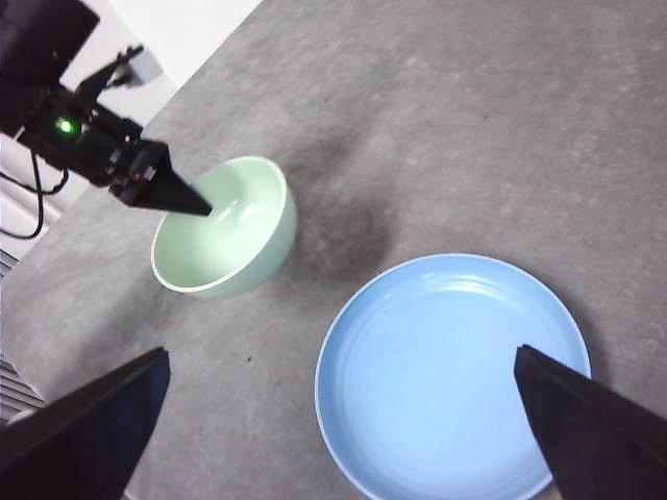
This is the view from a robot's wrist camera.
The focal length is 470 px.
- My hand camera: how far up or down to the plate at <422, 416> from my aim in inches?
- 6.7 in down
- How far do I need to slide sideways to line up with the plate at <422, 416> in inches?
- 2.3 in to the right
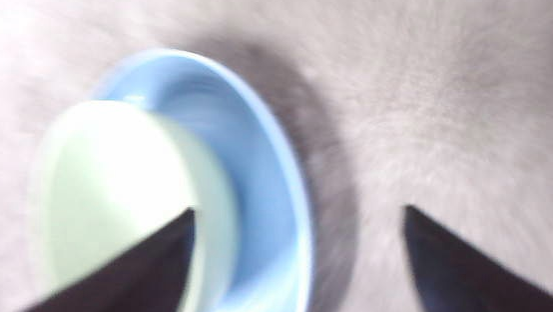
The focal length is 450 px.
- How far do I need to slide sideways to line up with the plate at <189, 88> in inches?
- 2.6 in to the left
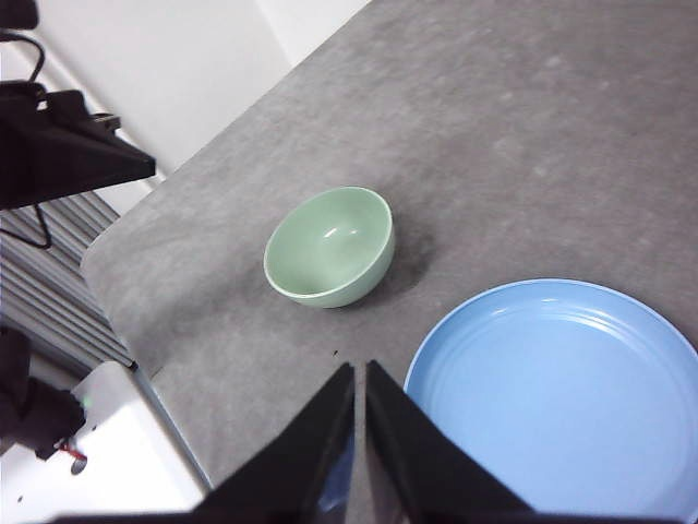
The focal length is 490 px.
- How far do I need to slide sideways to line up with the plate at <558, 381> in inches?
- 5.7 in to the right
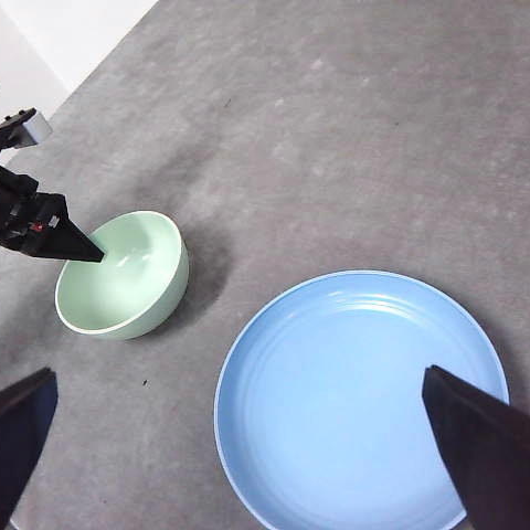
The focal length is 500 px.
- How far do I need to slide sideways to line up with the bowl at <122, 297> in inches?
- 4.7 in to the left
